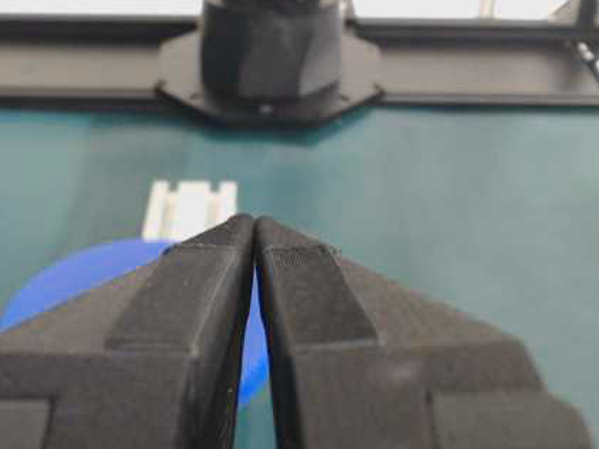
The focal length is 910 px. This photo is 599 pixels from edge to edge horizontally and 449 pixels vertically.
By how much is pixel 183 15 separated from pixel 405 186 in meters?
0.378

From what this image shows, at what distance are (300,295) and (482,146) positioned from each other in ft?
2.301

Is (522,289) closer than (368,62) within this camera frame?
Yes

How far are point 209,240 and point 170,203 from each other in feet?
1.820

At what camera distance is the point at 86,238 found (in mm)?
660

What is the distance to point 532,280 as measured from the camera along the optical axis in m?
0.635

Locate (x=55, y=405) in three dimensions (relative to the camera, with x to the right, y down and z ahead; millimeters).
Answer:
(-23, 17, 86)

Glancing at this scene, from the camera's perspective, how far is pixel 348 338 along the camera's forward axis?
101mm

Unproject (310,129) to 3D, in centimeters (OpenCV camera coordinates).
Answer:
(1.0, -8.5, 80.9)

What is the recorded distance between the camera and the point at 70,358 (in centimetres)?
9.2

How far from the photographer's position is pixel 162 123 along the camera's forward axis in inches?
31.90

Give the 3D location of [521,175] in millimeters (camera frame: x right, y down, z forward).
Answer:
(183, -41, 755)

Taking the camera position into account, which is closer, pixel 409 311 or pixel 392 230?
pixel 409 311

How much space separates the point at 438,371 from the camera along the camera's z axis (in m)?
0.090

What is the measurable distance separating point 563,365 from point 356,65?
0.423m

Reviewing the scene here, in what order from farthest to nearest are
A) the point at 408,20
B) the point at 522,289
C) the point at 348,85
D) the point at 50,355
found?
1. the point at 408,20
2. the point at 348,85
3. the point at 522,289
4. the point at 50,355

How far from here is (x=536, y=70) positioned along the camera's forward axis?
0.925 m

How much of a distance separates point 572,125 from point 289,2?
0.922ft

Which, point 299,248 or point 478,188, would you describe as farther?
point 478,188

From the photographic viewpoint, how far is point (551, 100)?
2.813 feet

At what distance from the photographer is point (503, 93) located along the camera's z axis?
2.854ft

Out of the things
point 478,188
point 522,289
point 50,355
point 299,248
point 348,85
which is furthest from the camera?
point 348,85

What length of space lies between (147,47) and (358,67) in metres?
0.226
